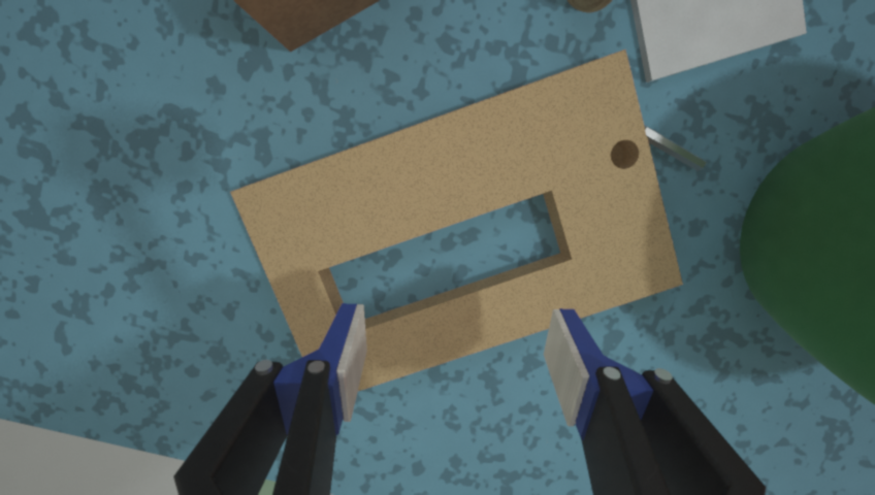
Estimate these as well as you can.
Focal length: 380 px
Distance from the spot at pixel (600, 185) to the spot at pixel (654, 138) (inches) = 1.6
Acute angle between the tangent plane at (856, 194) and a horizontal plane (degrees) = 80
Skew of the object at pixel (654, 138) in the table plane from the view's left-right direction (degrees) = 28
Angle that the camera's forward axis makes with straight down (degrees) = 10
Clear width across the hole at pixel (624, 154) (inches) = 0.6
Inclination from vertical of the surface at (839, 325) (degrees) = 8
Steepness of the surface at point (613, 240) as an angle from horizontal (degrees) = 0
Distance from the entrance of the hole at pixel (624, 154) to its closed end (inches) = 0.6
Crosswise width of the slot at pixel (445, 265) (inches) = 1.5
